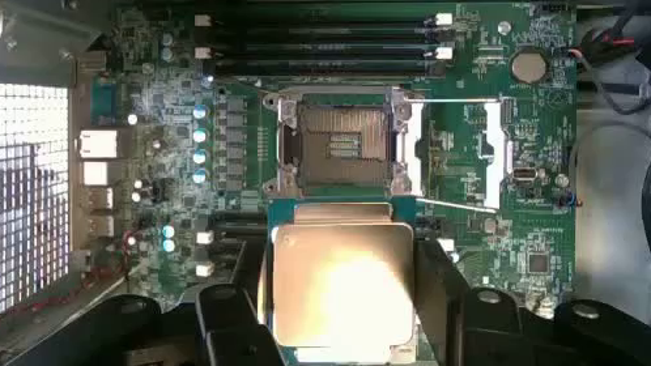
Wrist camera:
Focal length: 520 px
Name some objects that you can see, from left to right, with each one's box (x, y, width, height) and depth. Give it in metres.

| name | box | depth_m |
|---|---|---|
| green motherboard | [89, 0, 487, 316] | 0.320 |
| CPU socket | [263, 86, 161, 113] | 0.320 |

